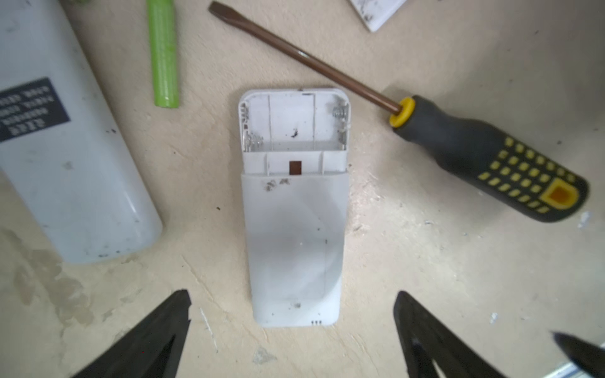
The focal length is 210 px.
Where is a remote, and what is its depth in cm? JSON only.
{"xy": [295, 209], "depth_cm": 10.8}
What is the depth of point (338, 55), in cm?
10.3
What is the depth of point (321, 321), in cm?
12.8
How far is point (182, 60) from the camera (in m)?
0.103
